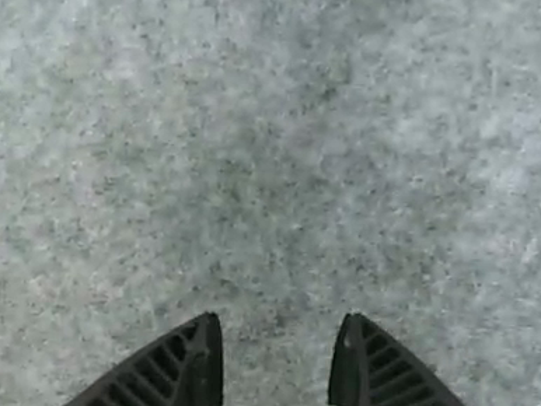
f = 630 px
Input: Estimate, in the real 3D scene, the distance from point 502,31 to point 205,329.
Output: 9.4 cm
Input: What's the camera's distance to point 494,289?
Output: 14.1 cm
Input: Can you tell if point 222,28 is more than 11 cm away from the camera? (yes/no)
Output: Yes
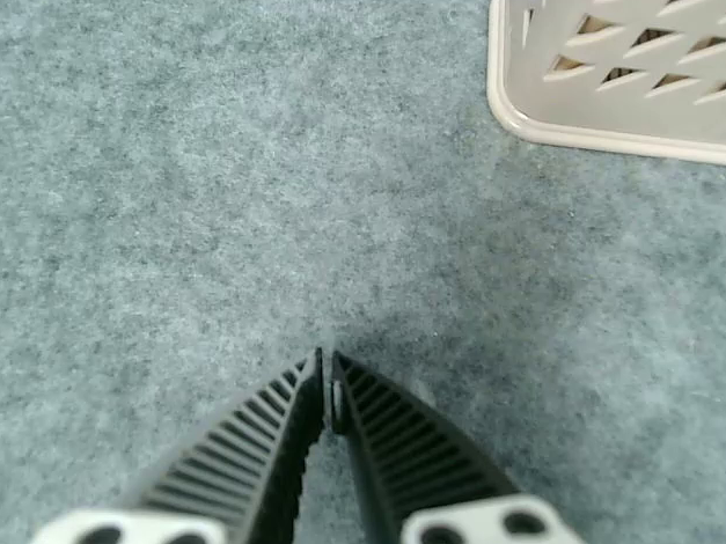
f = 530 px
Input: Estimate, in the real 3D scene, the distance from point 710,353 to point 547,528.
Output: 12.0 cm
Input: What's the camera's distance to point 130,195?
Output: 15.4 cm
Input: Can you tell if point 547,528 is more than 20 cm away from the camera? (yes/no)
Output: No
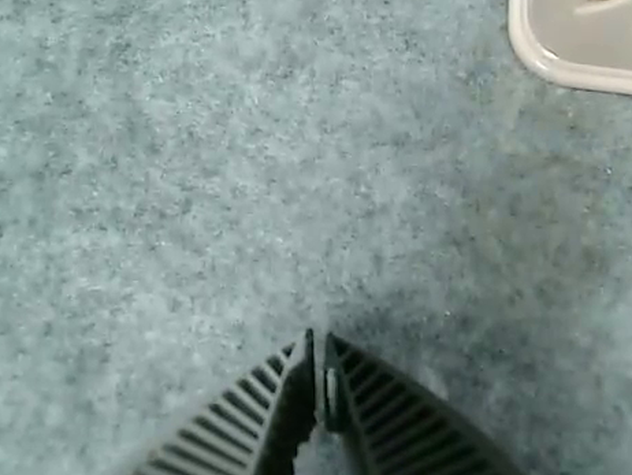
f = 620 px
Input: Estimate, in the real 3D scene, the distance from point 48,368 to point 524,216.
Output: 12.8 cm
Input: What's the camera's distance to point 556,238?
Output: 16.6 cm
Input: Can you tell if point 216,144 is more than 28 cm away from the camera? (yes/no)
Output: No
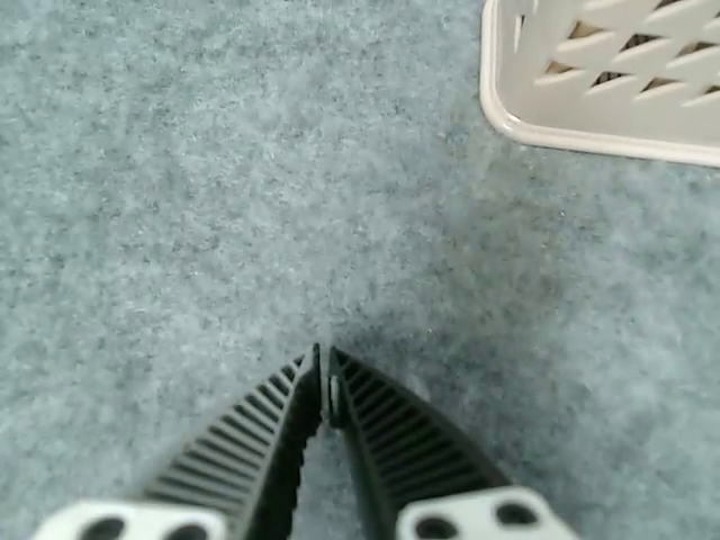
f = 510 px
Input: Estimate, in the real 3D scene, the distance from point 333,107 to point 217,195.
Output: 4.8 cm
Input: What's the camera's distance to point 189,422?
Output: 15.3 cm
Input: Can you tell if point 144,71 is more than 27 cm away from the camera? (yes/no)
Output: No
